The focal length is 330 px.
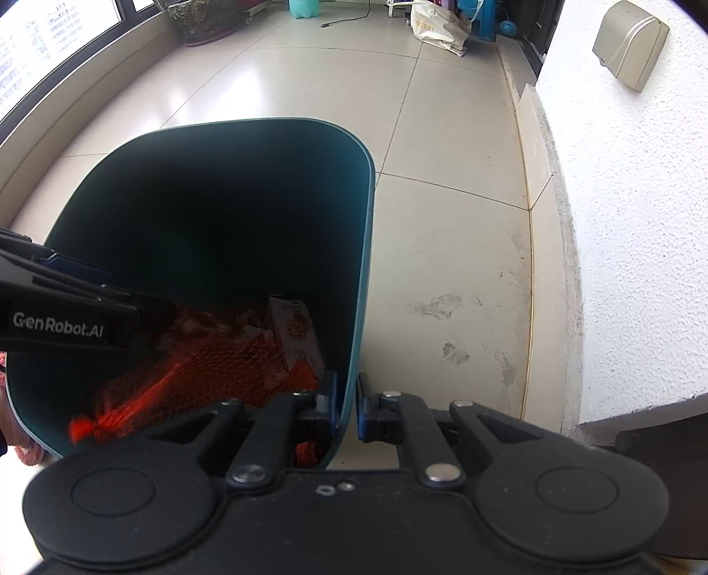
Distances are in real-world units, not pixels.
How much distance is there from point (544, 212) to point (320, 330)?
404 millimetres

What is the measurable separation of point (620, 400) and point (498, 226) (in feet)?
1.193

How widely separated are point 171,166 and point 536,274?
49.7cm

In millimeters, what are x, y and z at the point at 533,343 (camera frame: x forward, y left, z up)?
(409, -265, -59)

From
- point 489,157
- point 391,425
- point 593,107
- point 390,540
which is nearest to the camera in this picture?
point 390,540

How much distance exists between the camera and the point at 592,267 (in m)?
0.318

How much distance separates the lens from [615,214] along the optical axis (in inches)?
10.82

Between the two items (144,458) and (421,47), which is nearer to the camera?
(144,458)

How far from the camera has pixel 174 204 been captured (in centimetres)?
23.4

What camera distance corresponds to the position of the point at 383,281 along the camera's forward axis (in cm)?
46.3

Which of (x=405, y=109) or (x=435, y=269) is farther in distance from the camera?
(x=405, y=109)

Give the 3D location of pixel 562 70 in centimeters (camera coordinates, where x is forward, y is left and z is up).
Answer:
(40.3, -41.2, 44.2)

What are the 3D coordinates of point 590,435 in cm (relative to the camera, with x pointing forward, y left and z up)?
(26.7, -27.0, -14.9)

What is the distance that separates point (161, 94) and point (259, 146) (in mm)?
966

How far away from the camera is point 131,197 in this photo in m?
0.201

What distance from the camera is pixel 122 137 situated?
681 millimetres

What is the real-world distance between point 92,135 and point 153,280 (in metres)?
0.955

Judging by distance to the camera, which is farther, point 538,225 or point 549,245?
point 538,225

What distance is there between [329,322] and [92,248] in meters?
0.245

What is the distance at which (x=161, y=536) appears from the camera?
0.116 feet

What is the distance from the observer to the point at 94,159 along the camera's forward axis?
25.59 inches

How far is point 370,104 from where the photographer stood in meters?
0.663

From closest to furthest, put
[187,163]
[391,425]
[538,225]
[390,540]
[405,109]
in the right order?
[390,540] → [391,425] → [187,163] → [538,225] → [405,109]
